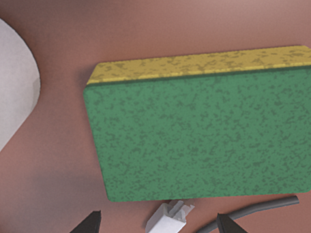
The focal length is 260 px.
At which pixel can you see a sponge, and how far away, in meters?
[213, 122], 0.110 meters

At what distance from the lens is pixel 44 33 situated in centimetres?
11.9

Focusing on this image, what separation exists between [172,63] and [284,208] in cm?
13.8

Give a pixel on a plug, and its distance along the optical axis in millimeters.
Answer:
[168,220], 173 millimeters

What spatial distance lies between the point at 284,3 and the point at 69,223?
0.193 m

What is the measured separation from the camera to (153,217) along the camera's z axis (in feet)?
0.602

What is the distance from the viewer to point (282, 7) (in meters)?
0.117

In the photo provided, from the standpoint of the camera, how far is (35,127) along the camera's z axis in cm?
14.7

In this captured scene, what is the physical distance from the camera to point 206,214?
0.615ft

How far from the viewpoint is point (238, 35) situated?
0.122 metres

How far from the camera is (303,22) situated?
120 mm

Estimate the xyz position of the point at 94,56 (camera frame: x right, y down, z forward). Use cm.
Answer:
(-3.0, -3.0, 12.6)

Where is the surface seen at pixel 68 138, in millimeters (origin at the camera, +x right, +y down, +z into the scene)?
(-52, 13, 151)

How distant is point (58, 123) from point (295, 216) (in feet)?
0.567

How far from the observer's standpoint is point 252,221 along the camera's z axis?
0.192 metres
